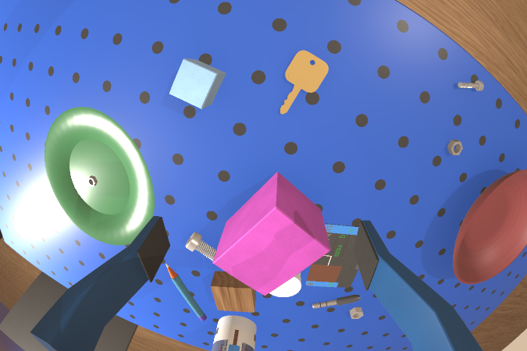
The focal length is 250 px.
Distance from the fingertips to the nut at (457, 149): 20 cm.
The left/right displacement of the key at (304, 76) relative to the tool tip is 3 cm right.
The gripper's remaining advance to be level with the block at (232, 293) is 6 cm.
